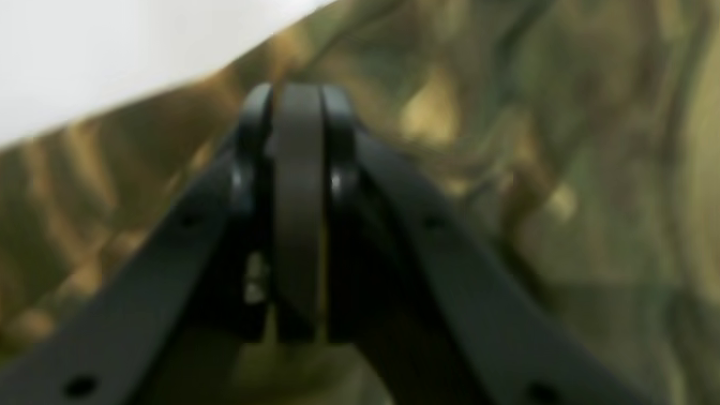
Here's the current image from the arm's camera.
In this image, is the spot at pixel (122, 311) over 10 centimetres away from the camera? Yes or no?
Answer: no
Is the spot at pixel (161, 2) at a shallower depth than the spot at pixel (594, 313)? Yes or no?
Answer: no
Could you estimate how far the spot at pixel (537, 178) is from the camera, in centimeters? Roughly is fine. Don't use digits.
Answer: fifteen centimetres
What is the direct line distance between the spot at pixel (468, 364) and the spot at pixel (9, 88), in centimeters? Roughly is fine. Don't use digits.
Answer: twenty-two centimetres
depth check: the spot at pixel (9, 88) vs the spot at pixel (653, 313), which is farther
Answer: the spot at pixel (9, 88)
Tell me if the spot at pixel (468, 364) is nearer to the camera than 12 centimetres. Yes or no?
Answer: yes
